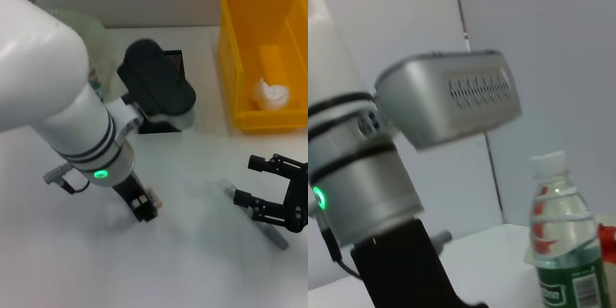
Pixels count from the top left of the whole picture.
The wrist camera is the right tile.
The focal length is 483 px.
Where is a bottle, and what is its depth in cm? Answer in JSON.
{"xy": [569, 265], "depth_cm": 41.2}
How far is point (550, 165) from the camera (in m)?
0.413
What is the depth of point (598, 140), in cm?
72.4
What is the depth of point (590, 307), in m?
0.416
